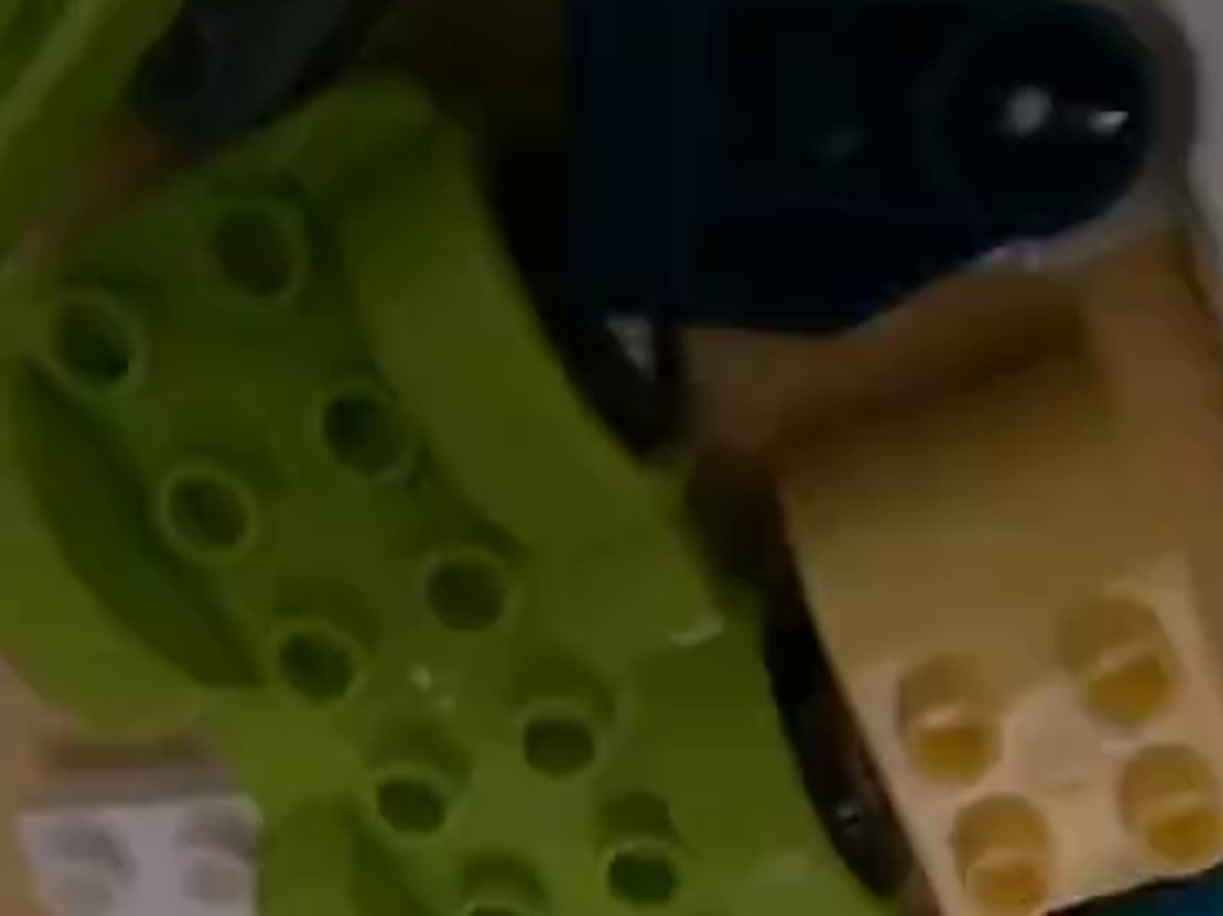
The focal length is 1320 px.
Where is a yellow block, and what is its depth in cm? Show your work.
Position in the image: (988, 549)
Endpoints: (929, 408), (1129, 885)
Apparent size = √((1129 - 929)² + (885 - 408)²) = 517 px
Real size ≈ 4.9 cm
Distance = focal length × real size / apparent size = 1320 × 4.9 / 517 = 12.5 cm
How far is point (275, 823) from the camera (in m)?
0.126
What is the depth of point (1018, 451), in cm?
11.8
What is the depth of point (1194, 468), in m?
0.126
